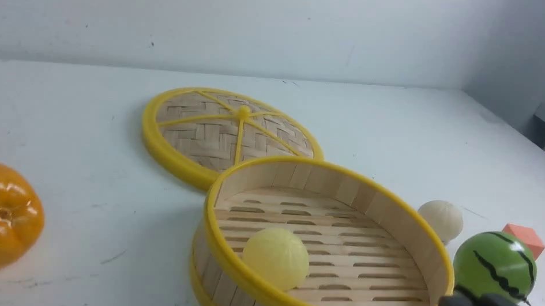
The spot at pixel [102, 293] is 0 millimetres above the table.
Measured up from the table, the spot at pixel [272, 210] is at 32 millimetres.
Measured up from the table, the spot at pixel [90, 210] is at 0 millimetres.
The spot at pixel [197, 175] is 16 millimetres above the table.
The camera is 307 millimetres above the table.
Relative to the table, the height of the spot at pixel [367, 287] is 32 millimetres.
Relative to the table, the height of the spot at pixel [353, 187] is 59 millimetres.
